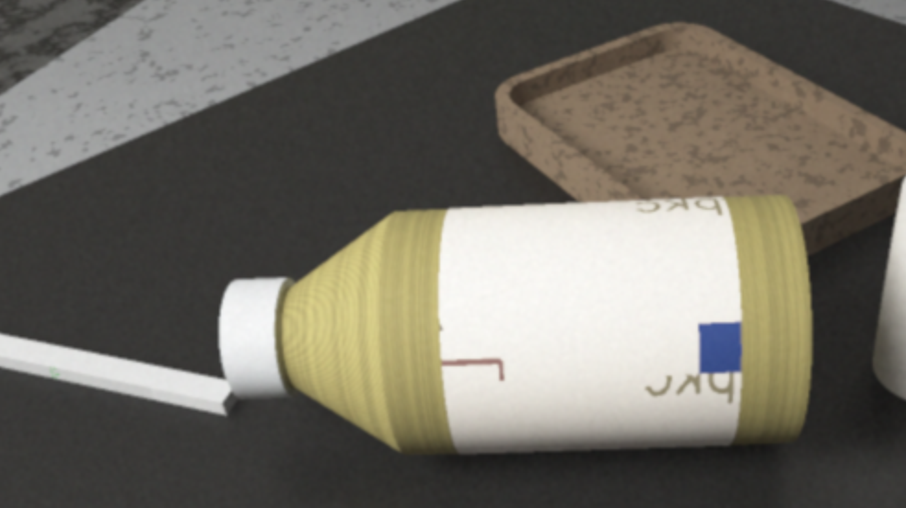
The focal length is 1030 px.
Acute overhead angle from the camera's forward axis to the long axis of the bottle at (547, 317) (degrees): 81
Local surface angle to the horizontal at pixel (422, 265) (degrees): 19
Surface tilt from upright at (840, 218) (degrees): 1
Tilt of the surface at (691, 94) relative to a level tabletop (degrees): 0
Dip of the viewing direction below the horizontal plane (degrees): 36
